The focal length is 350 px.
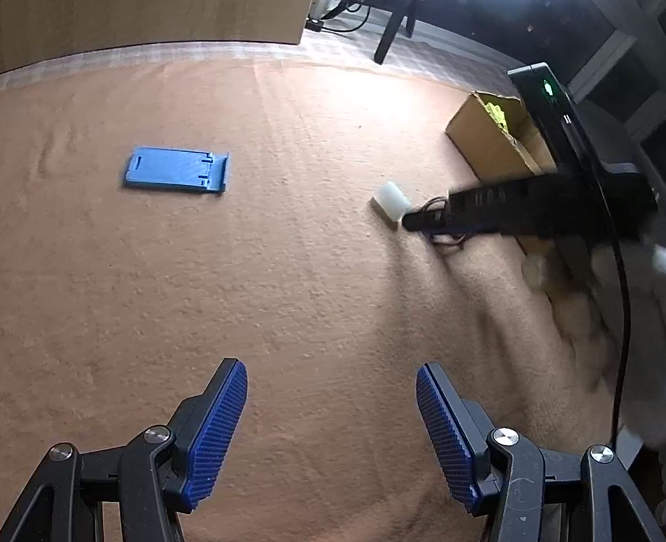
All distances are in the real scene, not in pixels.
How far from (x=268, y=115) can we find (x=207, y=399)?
0.275m

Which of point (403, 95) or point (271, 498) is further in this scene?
point (403, 95)

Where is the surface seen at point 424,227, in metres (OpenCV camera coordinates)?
(0.069, -0.032, 0.259)

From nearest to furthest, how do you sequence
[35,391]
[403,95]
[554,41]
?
[35,391]
[403,95]
[554,41]

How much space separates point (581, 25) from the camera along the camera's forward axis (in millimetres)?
615

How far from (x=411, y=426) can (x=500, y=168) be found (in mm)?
266

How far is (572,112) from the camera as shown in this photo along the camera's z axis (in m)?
0.149

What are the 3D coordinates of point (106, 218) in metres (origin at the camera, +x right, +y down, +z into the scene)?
(-0.154, -0.036, 0.205)

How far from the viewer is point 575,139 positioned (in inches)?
5.84

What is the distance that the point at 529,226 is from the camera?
0.588ft

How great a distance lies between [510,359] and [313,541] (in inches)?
7.96

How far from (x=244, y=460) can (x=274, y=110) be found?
0.286m

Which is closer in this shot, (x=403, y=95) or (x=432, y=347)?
(x=432, y=347)

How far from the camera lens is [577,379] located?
27.6 centimetres

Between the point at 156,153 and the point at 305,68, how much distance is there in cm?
21.2

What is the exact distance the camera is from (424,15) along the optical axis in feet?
1.777

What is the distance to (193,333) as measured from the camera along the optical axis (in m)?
0.193

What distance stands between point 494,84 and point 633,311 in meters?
0.597

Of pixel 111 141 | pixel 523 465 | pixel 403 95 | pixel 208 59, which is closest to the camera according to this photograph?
pixel 523 465

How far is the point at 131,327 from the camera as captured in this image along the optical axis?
0.182 meters

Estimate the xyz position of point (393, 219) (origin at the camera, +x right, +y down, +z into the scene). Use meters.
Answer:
(0.049, -0.041, 0.283)

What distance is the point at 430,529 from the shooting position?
178 millimetres

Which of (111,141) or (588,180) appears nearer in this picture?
(588,180)
